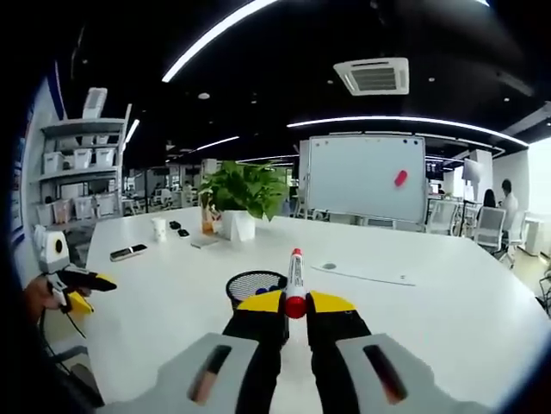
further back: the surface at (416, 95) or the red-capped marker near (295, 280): surface at (416, 95)
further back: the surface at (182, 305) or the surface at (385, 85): surface at (385, 85)
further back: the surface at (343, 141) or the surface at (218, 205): surface at (343, 141)
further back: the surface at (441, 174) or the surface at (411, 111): surface at (411, 111)
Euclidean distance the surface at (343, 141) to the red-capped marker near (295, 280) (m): 1.33
